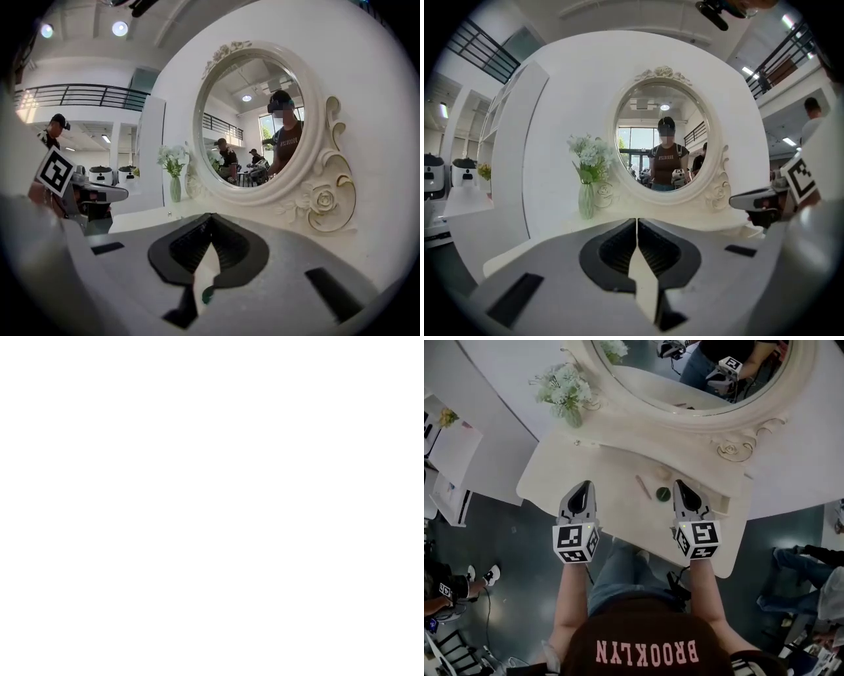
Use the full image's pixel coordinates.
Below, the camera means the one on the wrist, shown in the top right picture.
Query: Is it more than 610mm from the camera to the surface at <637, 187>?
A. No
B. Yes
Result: A.
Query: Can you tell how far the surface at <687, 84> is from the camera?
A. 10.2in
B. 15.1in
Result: B.
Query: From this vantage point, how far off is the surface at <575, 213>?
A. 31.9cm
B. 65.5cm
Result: A.
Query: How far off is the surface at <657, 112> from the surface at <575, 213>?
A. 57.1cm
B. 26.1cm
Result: A.
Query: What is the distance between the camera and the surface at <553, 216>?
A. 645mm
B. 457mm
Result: B.
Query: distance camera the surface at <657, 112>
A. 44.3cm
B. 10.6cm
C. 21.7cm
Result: A.
